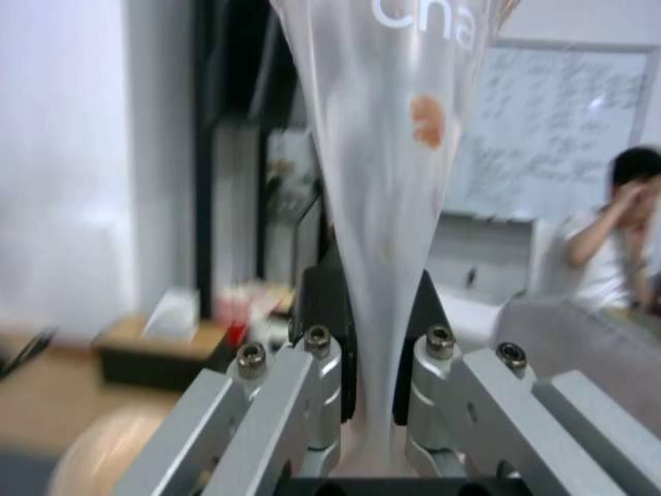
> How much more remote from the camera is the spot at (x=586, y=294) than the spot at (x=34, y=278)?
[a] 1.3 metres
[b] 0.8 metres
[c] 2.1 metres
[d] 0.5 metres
b
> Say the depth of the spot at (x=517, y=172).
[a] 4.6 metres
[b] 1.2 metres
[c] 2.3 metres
c
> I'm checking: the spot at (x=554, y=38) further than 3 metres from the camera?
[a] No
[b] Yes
a
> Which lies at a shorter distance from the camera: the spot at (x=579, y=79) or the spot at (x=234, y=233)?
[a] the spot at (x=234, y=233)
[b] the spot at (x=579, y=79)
a
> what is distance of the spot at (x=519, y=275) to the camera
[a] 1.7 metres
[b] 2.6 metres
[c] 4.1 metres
b
